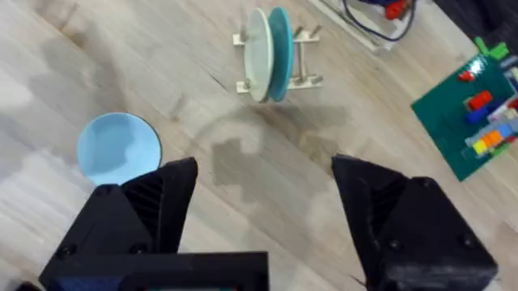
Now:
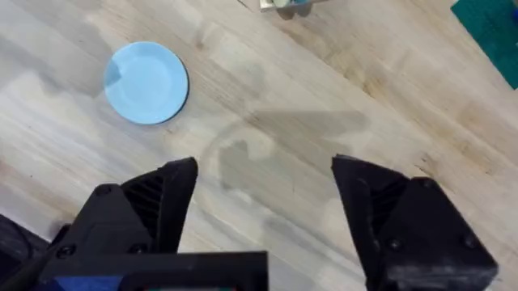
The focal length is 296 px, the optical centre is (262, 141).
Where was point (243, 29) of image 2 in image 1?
[219, 108]
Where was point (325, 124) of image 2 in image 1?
[289, 201]
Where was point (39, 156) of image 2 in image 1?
[3, 213]
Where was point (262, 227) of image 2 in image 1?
out of view
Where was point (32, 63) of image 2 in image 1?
[6, 123]
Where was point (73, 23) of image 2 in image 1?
[52, 88]
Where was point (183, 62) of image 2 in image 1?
[158, 134]
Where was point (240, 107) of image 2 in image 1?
[210, 180]
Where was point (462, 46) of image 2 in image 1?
[418, 140]
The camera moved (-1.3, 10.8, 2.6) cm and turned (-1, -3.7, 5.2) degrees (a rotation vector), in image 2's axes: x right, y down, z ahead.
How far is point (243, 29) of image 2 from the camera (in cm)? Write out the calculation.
Same point in image 1: (219, 108)
Lens distortion: small
Corrected for the turn = (219, 108) rotated by (1, 3.7, -5.2) degrees = (235, 106)
Disparity in y = 106 - 29 = 77 px
Pixels from centre = 106 - 141 = -35 px
Depth = (focal length · move down - pixels from centre · move ahead) / disparity = (296 · 10.8 - (-35) · 2.6) / 77 = (3196.8 - (-91)) / 77 = 3287.8 / 77 = 42.7 cm
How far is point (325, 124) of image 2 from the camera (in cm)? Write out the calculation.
Same point in image 1: (289, 201)
Lens distortion: small
Corrected for the turn = (289, 201) rotated by (1, 3.7, -5.2) degrees = (313, 193)
Disparity in y = 193 - 124 = 69 px
Pixels from centre = 193 - 141 = 52 px
Depth = (focal length · move down - pixels from centre · move ahead) / disparity = (296 · 10.8 - 52 · 2.6) / 69 = (3196.8 - 135.2) / 69 = 3061.6 / 69 = 44.4 cm
